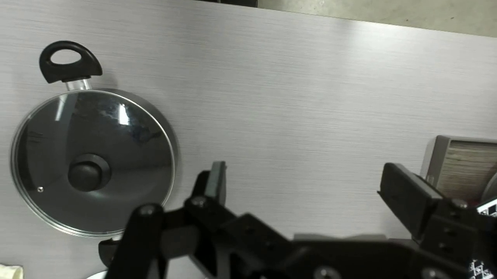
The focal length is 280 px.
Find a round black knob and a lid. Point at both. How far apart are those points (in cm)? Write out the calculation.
Round black knob: at (85, 171), depth ~ 39.8 cm
Lid: at (94, 153), depth ~ 44.0 cm
Difference across the image ~ 2.6 cm
Depth difference = 44.0 - 39.8 = 4.2 cm
Distance = sqrt(difference across the image**2 + depth difference**2) = sqrt(2.6**2 + 4.2**2) = 4.9 cm
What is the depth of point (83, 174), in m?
0.397
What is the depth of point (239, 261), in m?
0.097
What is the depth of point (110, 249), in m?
0.498
